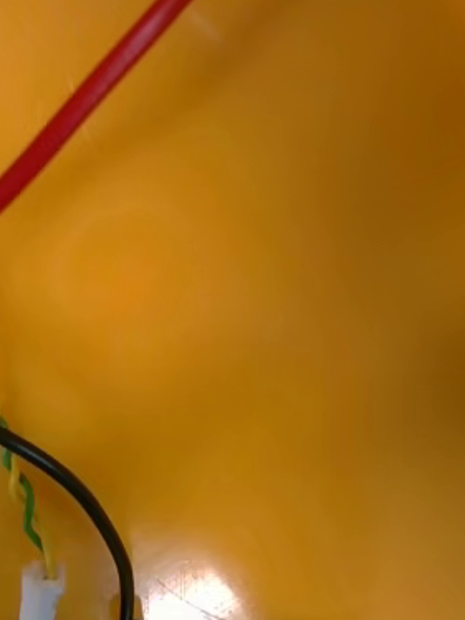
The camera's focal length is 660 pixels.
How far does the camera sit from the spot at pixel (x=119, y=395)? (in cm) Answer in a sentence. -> That's 8.2cm.
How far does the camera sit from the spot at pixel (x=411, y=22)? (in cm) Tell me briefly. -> Maybe 7.4cm.
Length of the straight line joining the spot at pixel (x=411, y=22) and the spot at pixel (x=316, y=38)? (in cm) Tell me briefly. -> 1.0cm or so.
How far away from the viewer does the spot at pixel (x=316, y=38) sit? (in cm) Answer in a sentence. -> The depth is 7.3cm.
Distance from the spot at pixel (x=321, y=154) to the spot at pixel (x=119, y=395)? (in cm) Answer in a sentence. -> I'd say 3.8cm.
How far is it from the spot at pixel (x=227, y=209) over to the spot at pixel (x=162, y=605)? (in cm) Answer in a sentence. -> I get 5.9cm.
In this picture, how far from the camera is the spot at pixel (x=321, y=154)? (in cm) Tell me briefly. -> 7.7cm from the camera.
